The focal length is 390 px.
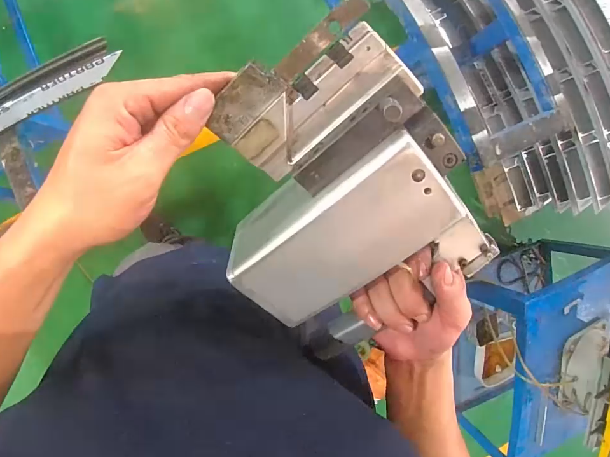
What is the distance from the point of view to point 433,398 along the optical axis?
34.0 cm

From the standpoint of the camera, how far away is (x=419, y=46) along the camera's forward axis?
0.715 m

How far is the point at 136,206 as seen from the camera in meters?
0.194

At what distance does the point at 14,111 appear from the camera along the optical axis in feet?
1.625

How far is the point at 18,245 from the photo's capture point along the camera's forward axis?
0.181m

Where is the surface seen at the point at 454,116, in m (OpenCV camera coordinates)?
(0.305, -0.217, 0.711)

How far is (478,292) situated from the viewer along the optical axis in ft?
4.042

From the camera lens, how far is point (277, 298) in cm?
26.8

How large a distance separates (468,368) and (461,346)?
11.1 centimetres

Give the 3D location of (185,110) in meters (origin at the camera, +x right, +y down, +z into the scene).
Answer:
(-0.063, -0.067, 0.202)

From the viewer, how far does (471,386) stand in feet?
4.641

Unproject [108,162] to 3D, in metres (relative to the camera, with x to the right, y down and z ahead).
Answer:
(-0.099, -0.036, 0.181)

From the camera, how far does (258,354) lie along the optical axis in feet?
0.930
